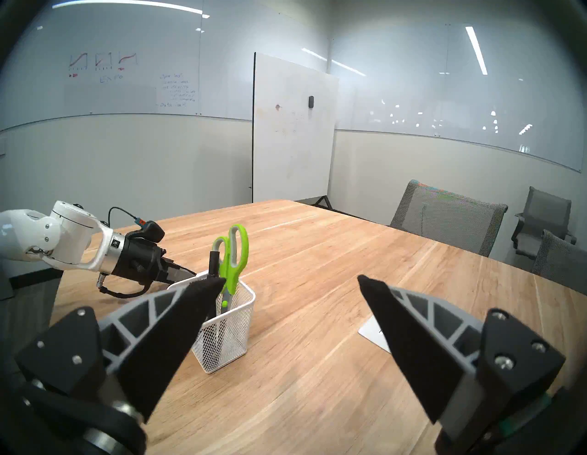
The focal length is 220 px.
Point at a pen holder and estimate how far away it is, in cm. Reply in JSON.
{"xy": [223, 337], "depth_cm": 26.9}
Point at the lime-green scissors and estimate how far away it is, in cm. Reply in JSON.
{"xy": [229, 270], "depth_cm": 31.9}
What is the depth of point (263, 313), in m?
0.408
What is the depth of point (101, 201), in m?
1.604
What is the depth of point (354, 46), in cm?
247.0
